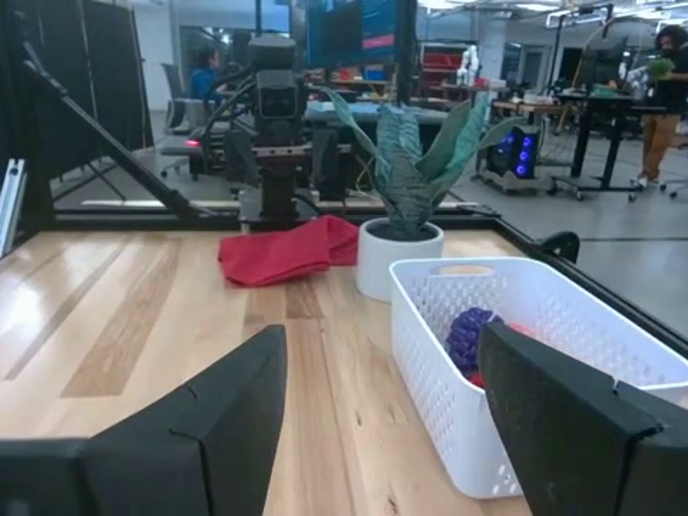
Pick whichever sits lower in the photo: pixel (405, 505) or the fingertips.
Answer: In the photo, pixel (405, 505) appears lower than the fingertips.
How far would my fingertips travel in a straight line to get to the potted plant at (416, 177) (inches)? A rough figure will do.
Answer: The fingertips are 15 in from the potted plant at (416, 177).
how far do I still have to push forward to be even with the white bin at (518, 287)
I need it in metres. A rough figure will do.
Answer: I'd say 0.30 m.
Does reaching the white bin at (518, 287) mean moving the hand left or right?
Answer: Going by the photo, right.
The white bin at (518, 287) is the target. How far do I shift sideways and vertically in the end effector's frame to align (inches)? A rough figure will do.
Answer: In the gripper's frame, pointing the fingers straight at the white bin at (518, 287) calls for a shift of 6 in right and 5 in down.
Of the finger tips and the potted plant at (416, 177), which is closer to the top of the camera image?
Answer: The potted plant at (416, 177) is closer to the top edge than the finger tips.
